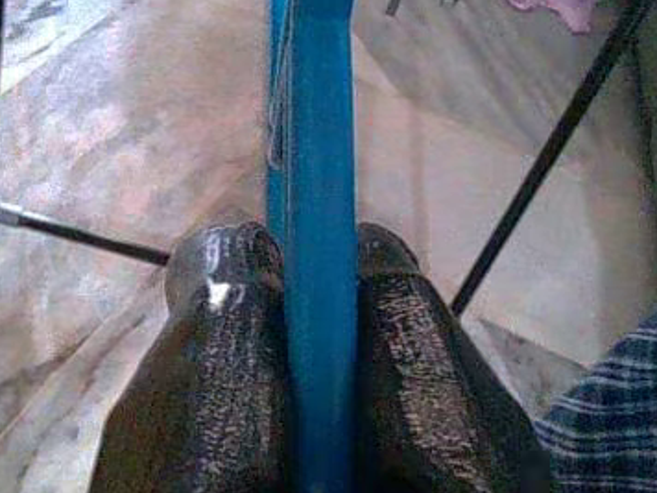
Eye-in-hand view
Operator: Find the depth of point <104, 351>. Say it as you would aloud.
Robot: Eighty centimetres.
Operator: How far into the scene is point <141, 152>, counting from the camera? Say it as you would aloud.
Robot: Ninety-three centimetres.
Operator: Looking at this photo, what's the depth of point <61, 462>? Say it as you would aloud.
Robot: Seventy-four centimetres.
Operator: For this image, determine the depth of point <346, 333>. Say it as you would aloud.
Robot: Seven centimetres.
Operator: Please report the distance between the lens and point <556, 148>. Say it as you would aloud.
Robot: Eighty-one centimetres.
